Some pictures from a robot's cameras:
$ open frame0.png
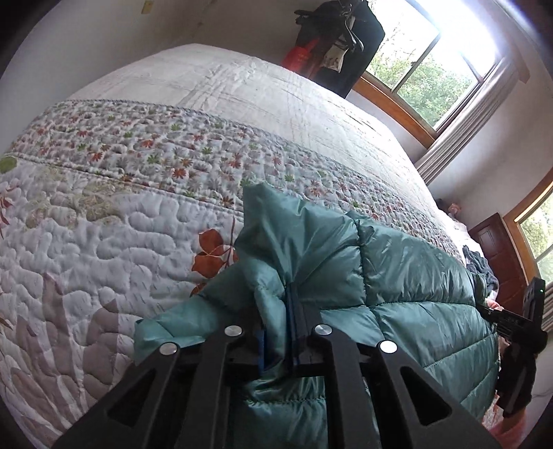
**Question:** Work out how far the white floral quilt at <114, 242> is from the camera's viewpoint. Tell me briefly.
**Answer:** 125 millimetres from the camera.

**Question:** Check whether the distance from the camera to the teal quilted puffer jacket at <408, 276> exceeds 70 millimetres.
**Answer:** Yes

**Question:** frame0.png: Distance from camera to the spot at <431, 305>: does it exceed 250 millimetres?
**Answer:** No

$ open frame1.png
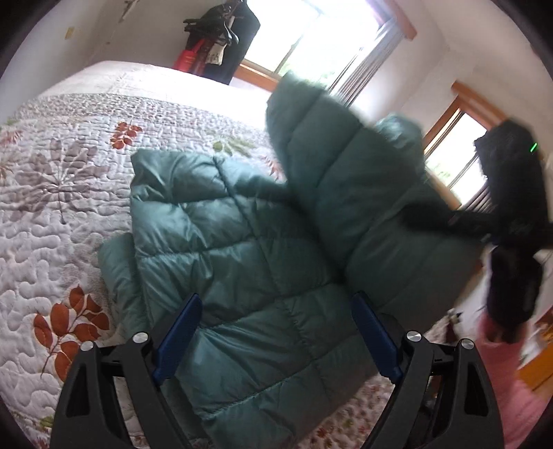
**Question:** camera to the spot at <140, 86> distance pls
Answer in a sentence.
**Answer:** Its depth is about 437 millimetres.

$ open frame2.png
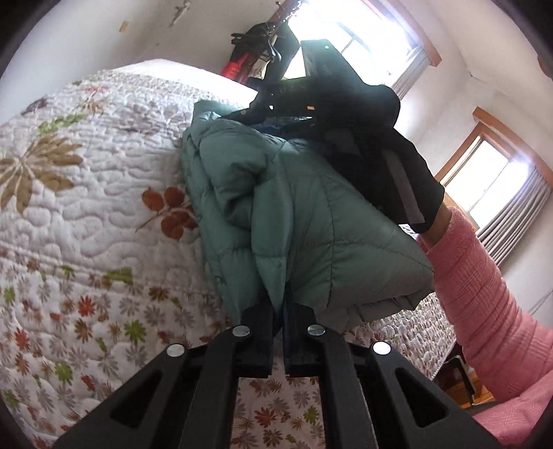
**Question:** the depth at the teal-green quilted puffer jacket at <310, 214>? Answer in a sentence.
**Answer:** The depth is 118 millimetres.

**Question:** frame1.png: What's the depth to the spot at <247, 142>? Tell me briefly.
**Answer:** Maybe 473 millimetres.

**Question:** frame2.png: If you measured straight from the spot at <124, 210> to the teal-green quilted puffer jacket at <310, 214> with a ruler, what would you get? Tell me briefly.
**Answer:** Best guess: 144 millimetres.

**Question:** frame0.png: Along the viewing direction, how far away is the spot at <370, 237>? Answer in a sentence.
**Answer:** The camera is 155 millimetres from the spot at <370, 237>.

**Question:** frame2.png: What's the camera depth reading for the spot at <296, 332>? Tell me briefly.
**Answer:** 79 millimetres from the camera.

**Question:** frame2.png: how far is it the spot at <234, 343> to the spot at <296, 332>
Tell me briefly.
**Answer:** 25 millimetres

